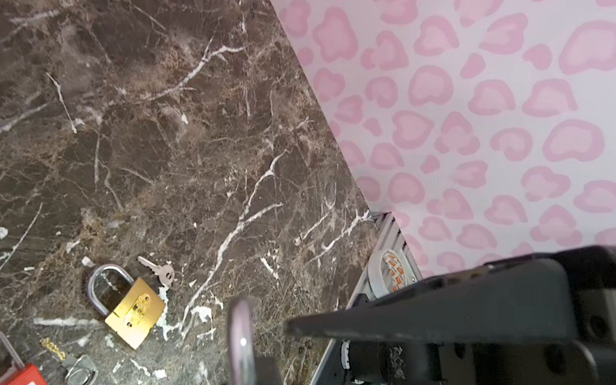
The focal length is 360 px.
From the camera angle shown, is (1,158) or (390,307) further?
(1,158)

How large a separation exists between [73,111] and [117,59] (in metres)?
0.080

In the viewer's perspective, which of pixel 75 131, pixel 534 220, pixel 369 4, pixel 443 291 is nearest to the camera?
pixel 443 291

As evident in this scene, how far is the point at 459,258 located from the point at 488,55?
38.0 centimetres

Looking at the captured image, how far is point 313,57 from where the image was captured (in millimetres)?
717

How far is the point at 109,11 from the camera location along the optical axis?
0.366m

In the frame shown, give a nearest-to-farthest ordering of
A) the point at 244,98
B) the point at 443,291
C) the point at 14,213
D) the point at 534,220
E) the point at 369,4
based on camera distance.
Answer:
1. the point at 443,291
2. the point at 14,213
3. the point at 244,98
4. the point at 369,4
5. the point at 534,220

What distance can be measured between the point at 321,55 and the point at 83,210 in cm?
53.2

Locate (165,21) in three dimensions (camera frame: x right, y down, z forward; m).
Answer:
(-0.176, -0.194, 0.424)

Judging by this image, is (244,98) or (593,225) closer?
(244,98)

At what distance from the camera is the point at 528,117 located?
0.629 metres

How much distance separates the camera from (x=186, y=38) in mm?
446

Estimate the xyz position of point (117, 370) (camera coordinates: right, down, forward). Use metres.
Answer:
(-0.170, 0.148, 0.300)

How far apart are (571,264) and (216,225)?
13.88 inches

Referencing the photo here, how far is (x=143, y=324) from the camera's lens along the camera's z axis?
0.309 metres

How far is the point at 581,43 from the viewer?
0.561 meters

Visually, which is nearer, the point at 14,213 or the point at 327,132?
the point at 14,213

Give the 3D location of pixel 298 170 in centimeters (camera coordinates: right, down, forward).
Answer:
(-2.0, -3.2, 57.3)

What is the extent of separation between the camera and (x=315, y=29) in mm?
691

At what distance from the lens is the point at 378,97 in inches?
27.76

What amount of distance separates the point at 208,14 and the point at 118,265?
1.124 ft

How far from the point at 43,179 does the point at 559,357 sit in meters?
0.347

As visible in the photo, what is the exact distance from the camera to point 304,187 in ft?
1.887
